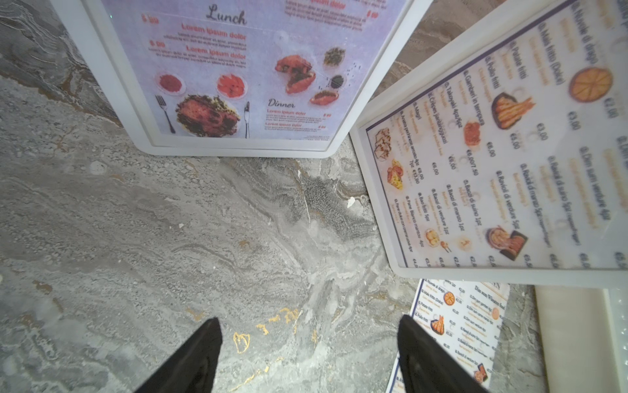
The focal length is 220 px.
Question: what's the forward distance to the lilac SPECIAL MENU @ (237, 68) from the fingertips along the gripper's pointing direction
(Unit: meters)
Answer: 0.081

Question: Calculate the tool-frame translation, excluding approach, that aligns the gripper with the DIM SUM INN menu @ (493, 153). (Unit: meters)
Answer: 0.127 right / 0.047 up

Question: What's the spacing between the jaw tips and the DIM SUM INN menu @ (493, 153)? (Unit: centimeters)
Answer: 16.0

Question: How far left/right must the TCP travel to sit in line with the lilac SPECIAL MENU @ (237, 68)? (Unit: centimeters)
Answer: 4.0 left

